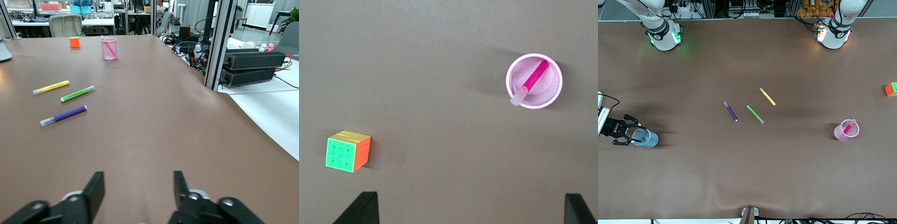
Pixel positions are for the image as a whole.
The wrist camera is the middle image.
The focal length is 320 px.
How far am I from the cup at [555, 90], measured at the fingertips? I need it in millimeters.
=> 385 millimeters
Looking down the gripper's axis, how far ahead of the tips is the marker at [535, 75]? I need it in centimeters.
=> 39.5 centimeters
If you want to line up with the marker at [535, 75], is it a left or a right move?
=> Right
